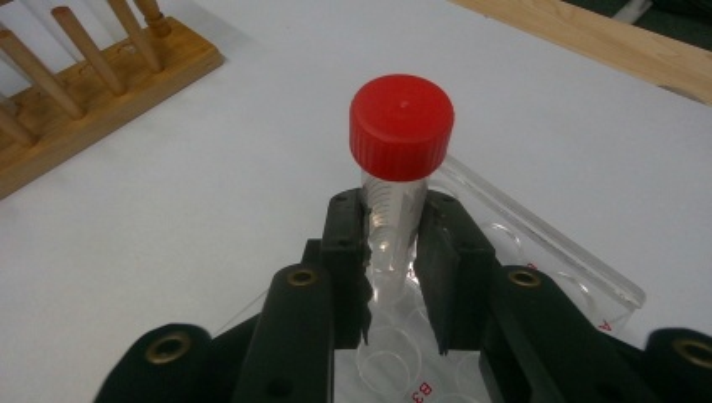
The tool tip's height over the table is 3.1 inches.
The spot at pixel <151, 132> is 0.0 inches above the table.
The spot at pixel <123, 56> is 0.6 inches above the table.
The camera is 6.9 inches above the table.
